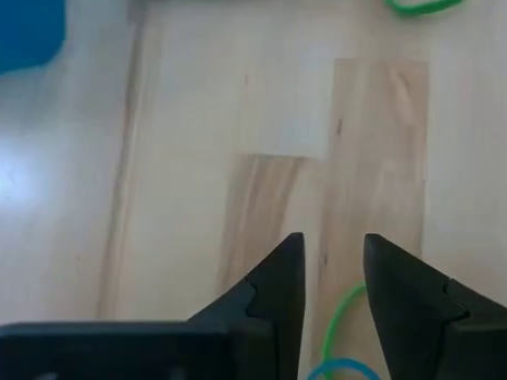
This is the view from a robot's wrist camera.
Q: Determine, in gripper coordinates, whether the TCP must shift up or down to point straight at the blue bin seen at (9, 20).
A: Up
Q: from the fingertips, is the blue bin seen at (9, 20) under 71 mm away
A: No
